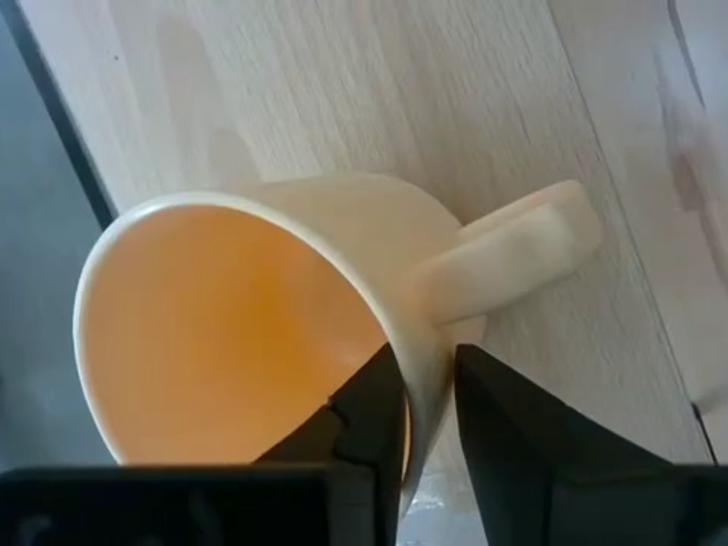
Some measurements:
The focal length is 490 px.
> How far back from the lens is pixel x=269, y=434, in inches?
roughly 5.8 in
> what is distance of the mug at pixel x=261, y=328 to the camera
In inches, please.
roughly 6.2 in
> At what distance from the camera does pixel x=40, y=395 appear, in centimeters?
roughly 210.1 cm
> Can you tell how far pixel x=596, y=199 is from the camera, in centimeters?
roughly 14.5 cm
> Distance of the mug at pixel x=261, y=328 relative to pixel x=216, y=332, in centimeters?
roughly 1.5 cm
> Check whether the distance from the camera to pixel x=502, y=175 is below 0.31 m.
yes
